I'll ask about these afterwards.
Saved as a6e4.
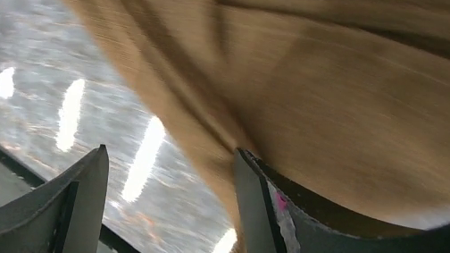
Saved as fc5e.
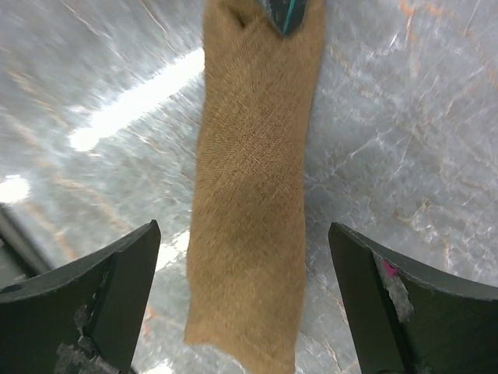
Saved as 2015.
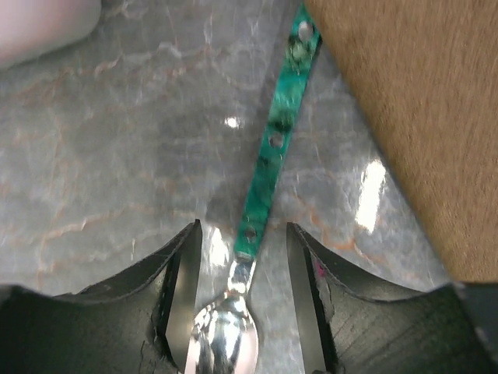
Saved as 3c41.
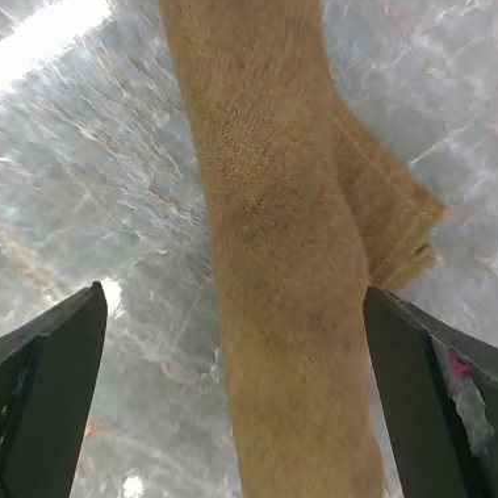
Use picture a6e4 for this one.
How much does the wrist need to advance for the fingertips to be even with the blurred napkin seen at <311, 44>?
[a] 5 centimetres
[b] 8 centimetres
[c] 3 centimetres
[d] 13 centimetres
c
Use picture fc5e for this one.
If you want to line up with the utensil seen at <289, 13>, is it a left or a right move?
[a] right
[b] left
a
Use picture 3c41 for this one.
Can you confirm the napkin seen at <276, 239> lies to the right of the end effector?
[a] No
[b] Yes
b
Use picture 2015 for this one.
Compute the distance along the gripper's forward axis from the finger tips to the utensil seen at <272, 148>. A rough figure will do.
2 centimetres
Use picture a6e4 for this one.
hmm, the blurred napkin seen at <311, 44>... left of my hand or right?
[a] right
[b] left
a
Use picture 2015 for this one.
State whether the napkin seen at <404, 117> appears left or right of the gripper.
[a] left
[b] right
b
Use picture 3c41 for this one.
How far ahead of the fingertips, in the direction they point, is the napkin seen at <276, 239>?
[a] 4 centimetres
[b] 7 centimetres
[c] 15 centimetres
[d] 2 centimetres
a
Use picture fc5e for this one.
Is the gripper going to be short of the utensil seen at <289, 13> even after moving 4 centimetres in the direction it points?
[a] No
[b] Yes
b
